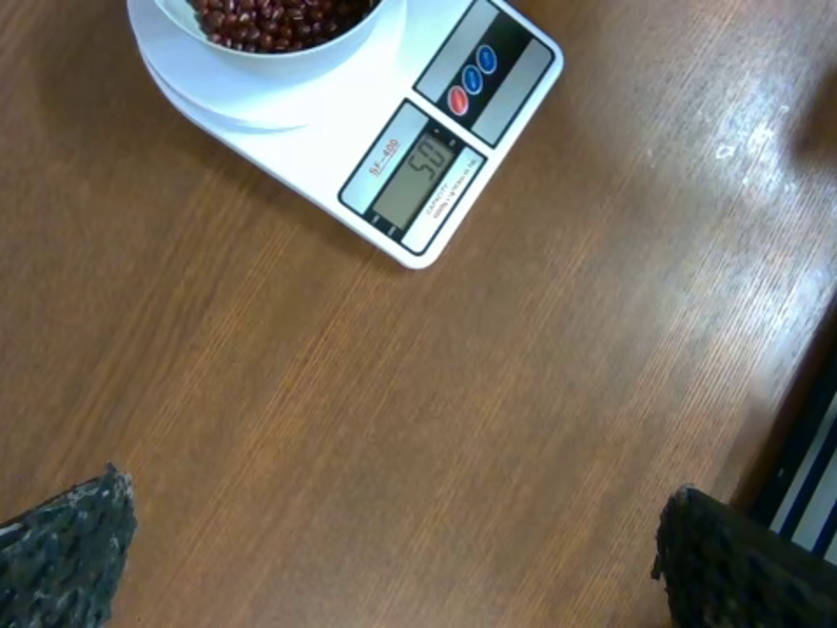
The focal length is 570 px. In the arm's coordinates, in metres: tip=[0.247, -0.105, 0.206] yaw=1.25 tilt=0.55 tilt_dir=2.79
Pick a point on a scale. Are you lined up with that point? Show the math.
Scale: pixel (455, 121)
Where the gripper would land: (395, 412)
Gap right in the picture ≈ 0.032 m
Gap up in the picture ≈ 0.160 m
Picture right, in the arm's axes = (cos(yaw), sin(yaw)) = (cos(1.25), sin(1.25)) = (0.315, 0.949)
Picture up, in the arm's axes = (-sin(yaw), cos(yaw)) = (-0.949, 0.315)
Move = gap right × picture right + gap up × picture up = 0.032 × (0.315, 0.949) + 0.160 × (-0.949, 0.315) = (-0.142, 0.081) m
Target = tip + move = (0.247, -0.105) + (-0.142, 0.081) = (0.105, -0.024) m
Length of the move = √((-0.142)² + 0.081²) = 0.163 m
Lined up (within 0.02 m)? 0.163 ≥ 0.02, so no
